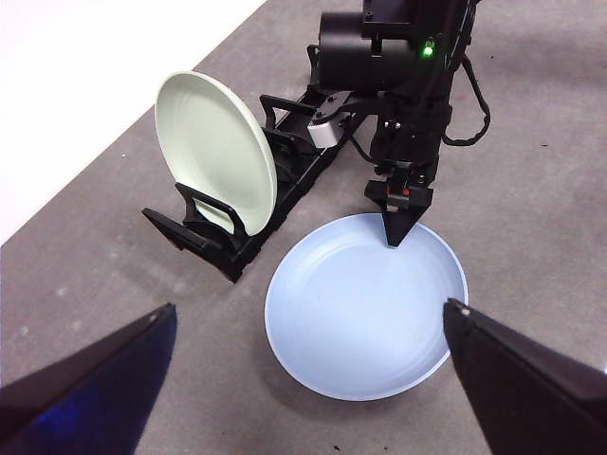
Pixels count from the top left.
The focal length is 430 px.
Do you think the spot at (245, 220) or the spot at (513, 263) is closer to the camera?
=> The spot at (513, 263)
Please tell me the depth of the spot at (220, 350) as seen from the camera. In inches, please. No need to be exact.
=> 18 inches
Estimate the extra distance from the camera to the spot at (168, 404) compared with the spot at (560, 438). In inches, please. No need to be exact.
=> 15 inches
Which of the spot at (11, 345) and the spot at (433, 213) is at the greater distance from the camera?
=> The spot at (11, 345)
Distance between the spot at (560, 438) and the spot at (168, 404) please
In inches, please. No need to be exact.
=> 17 inches
